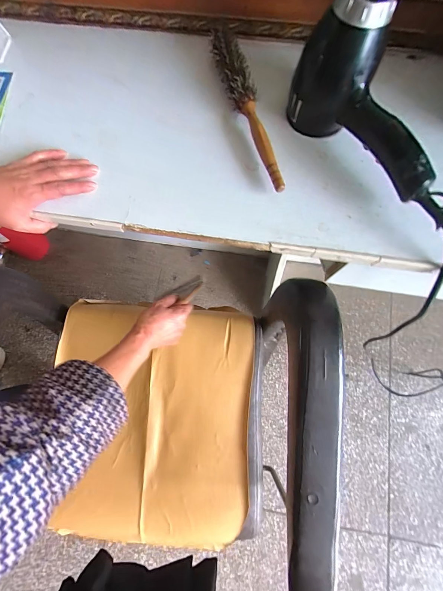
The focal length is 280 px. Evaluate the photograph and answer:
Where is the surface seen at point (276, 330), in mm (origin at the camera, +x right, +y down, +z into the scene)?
(120, 84, 650)

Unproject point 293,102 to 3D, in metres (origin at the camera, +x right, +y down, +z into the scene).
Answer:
(0.088, -0.245, 0.381)

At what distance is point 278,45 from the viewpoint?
45.1cm

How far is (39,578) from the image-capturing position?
0.799m

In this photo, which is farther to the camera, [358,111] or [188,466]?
[188,466]

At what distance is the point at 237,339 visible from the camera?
60.9 centimetres

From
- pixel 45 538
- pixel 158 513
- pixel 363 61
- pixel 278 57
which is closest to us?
pixel 363 61

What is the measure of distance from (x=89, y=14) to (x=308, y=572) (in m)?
0.851

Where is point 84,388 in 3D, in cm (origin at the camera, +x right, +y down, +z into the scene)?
(-14.5, 9.9, 27.5)

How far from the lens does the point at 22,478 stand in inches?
6.97

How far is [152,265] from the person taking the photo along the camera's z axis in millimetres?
1110

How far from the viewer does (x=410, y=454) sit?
3.321 ft

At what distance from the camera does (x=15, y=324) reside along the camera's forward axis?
0.996m

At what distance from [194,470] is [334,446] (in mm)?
301

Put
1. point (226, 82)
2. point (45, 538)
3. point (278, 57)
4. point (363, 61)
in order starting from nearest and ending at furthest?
point (363, 61) < point (226, 82) < point (278, 57) < point (45, 538)

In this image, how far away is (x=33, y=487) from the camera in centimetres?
18.4

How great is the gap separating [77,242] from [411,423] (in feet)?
4.700

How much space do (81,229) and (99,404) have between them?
1015 millimetres

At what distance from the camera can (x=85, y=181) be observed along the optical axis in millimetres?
360

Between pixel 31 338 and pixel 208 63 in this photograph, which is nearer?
pixel 208 63

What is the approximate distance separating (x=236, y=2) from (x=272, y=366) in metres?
0.943

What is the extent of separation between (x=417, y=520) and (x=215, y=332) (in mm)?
999

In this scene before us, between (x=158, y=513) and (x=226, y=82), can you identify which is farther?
(x=158, y=513)
